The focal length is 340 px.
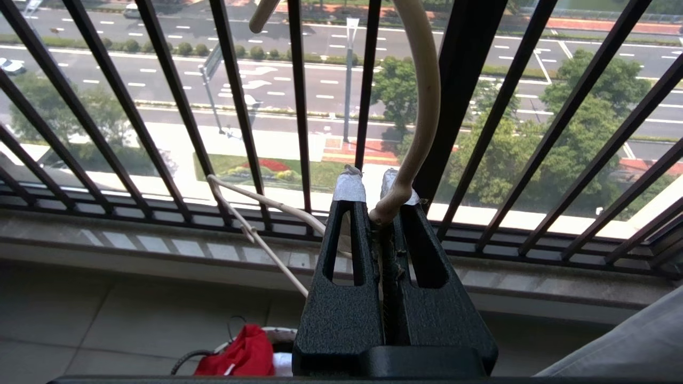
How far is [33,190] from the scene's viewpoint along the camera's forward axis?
113.1 centimetres

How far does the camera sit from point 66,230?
115.6 cm

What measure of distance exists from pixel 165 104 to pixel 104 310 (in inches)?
35.10

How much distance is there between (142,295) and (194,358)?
33.5 cm

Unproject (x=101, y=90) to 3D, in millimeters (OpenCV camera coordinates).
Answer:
(-570, -238, 796)

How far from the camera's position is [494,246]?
101.5cm

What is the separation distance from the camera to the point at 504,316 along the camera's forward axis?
120.4cm

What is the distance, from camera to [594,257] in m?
0.992

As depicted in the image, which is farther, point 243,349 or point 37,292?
point 37,292

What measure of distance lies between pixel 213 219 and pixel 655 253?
1303mm

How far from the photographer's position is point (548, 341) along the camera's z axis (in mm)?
1154

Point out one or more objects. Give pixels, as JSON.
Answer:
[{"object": "hanger", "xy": [428, 106]}]

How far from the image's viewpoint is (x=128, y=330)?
119.5 centimetres

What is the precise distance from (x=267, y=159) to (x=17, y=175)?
2.895ft

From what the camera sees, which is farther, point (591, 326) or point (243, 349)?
point (591, 326)

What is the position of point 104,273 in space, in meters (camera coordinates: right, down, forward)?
(-0.931, 0.316, 1.320)

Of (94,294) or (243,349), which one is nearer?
(243,349)

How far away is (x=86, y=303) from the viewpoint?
4.116 feet
